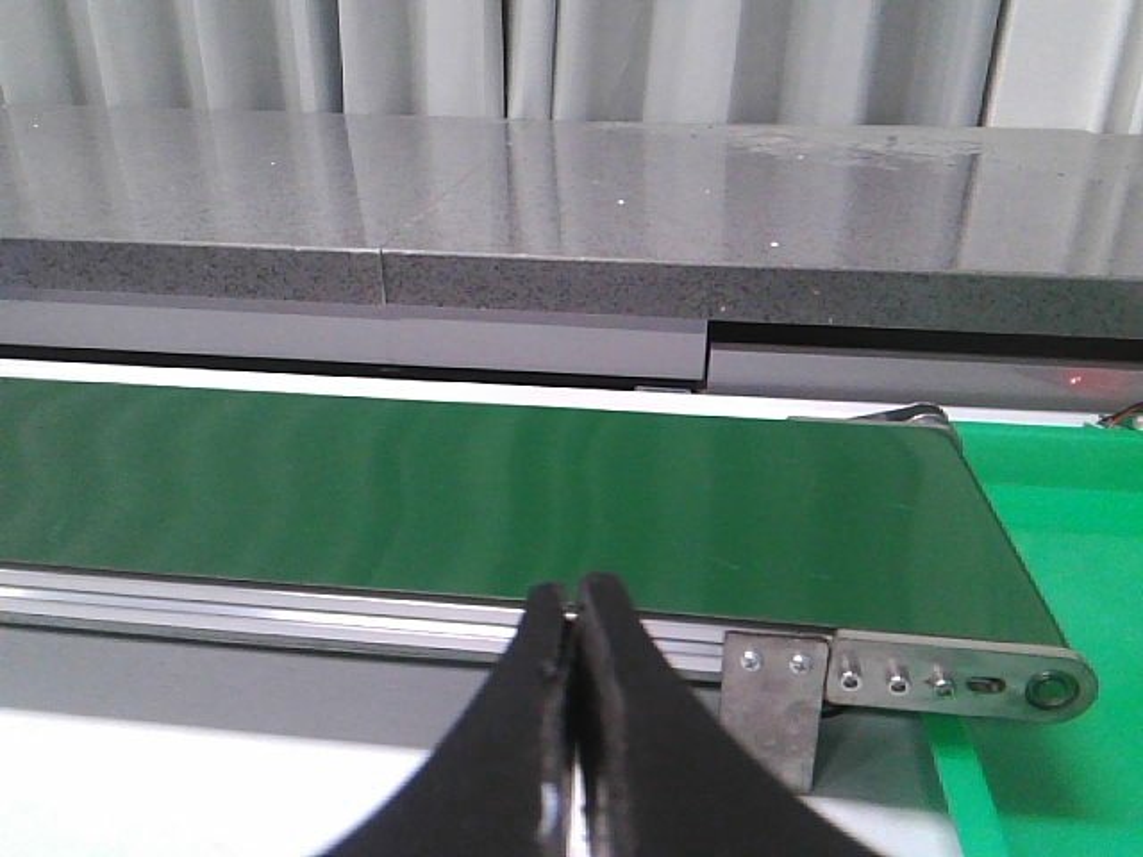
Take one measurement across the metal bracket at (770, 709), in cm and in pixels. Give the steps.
Physical size ≈ 3.2 cm
Opposite edges: (723, 703), (818, 716)
Size in pixels = √((818 − 723)² + (716 − 703)²) = 96 px
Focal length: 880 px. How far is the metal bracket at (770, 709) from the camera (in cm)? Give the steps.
Distance = focal length × physical size ÷ size in pixels = 880 × 3.2 ÷ 96 = 29.3 cm
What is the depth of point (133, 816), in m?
0.312
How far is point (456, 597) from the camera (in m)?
0.307
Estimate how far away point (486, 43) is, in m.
1.085
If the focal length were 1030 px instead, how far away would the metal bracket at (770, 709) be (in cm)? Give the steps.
Distance = focal length × physical size ÷ size in pixels = 1030 × 3.2 ÷ 96 = 34.3 cm
